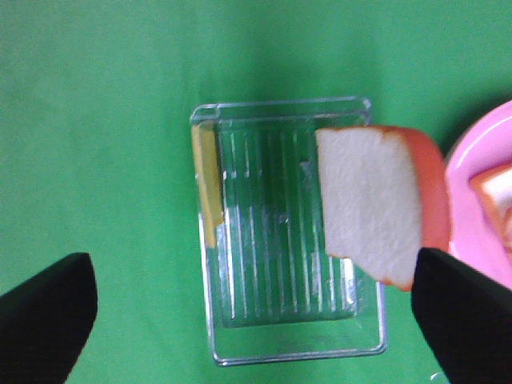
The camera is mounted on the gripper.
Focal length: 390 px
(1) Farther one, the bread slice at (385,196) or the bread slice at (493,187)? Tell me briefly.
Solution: That's the bread slice at (493,187).
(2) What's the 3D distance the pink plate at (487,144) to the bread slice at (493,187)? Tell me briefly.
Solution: Looks like 4.0 centimetres.
